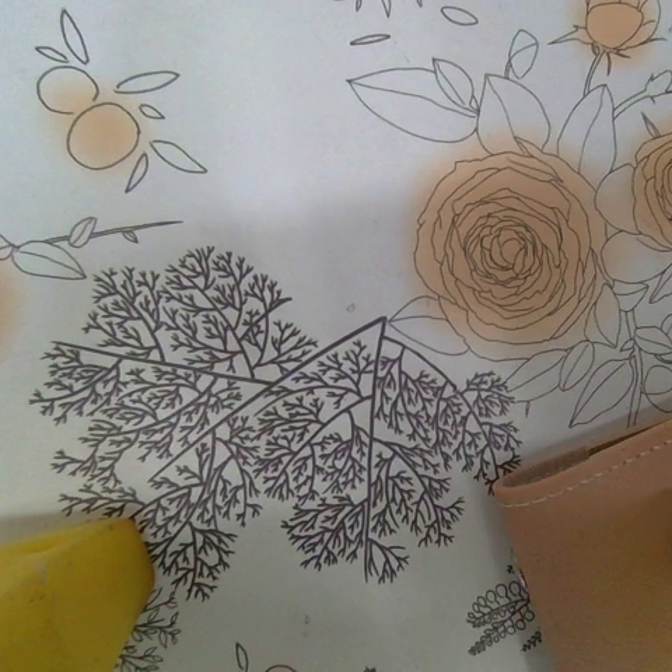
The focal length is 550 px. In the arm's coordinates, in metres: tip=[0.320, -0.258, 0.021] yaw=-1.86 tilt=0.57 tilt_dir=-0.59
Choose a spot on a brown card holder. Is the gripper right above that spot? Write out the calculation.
Brown card holder: pixel (592, 514)
Going straight down, the gripper lands at: (397, 526)
Error right in the image ≈ 0.033 m
Error up in the image ≈ 0.002 m
Image right, in the arm's axes = (cos(yaw), sin(yaw)) = (cos(-1.86), sin(-1.86)) = (-0.285, -0.958)
Image up, in the arm's axes = (-sin(yaw), cos(yaw)) = (0.958, -0.285)
Move = error right · image right + error up · image up = 0.033 · (-0.285, -0.958) + 0.002 · (0.958, -0.285) = (-0.007, -0.032) m
New position = tip + move = (0.320, -0.258) + (-0.007, -0.032) = (0.313, -0.290) m
Distance to move = √((-0.007)² + (-0.032)²) = 0.033 m
Lined up (within 0.02 m)? 0.033 ≥ 0.02, so no
